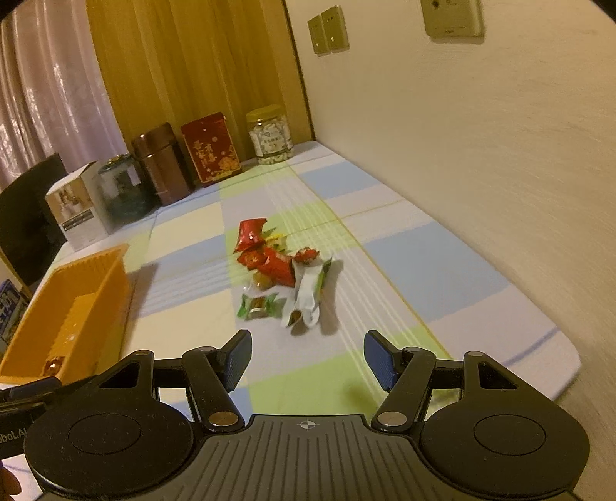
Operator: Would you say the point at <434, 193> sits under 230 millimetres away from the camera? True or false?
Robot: False
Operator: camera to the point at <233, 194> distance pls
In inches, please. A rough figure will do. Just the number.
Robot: 23
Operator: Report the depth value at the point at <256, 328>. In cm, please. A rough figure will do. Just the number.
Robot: 30
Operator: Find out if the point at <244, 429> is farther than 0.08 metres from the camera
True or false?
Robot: False
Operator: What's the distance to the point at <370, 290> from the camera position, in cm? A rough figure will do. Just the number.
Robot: 30
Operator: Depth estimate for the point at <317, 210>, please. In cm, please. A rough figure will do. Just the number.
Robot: 46
